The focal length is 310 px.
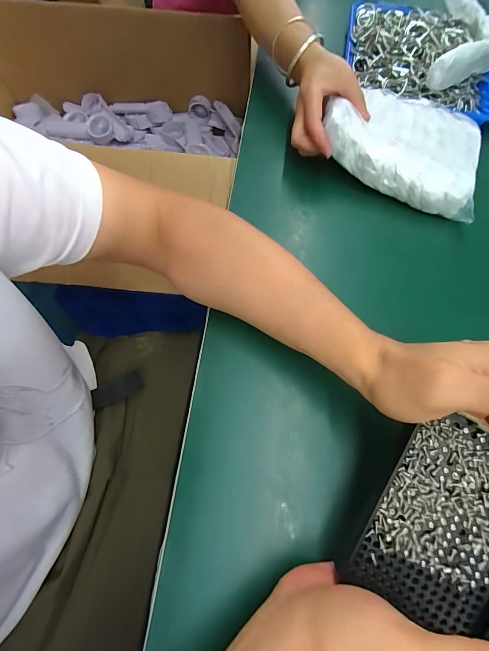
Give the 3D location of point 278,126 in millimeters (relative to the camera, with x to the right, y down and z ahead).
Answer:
(57, -306, 465)

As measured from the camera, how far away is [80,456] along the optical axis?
1.176 ft

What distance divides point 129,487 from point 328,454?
10.72 inches

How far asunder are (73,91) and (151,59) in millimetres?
281

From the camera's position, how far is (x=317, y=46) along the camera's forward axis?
39.9 cm

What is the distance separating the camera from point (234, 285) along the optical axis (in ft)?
0.929

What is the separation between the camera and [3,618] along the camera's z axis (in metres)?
0.294

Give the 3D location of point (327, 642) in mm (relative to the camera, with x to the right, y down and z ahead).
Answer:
(45, 165, 160)

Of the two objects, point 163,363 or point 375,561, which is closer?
point 375,561

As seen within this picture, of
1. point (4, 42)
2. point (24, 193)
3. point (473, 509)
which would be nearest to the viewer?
point (473, 509)

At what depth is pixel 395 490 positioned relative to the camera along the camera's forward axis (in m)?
0.202

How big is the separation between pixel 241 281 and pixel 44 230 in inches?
5.92

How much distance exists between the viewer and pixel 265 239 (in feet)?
0.926

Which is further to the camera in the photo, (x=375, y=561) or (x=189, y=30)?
(x=189, y=30)

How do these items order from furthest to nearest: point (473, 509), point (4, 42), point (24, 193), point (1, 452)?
point (4, 42) > point (1, 452) > point (24, 193) > point (473, 509)

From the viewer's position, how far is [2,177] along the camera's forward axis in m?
0.206

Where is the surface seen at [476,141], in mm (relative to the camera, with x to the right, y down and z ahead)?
(311, -245, 383)

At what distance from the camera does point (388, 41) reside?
0.478m

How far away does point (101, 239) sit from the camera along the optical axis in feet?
1.009

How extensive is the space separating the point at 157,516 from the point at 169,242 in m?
0.329

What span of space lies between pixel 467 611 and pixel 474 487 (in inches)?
2.96

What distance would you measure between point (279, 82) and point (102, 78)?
678 millimetres

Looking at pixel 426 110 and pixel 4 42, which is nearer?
pixel 426 110
